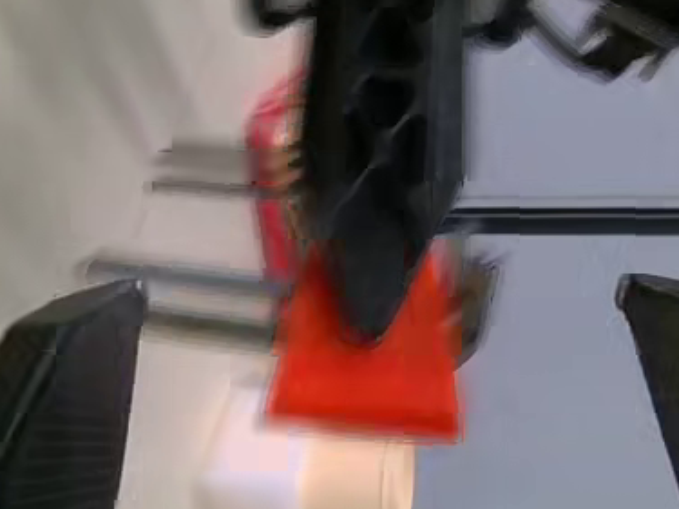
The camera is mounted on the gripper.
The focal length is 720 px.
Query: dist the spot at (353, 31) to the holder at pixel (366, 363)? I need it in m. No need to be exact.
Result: 0.05
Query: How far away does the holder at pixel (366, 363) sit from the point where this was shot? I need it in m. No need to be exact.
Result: 0.11
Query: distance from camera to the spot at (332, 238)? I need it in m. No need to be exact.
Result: 0.11
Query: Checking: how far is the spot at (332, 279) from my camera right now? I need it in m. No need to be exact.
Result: 0.11
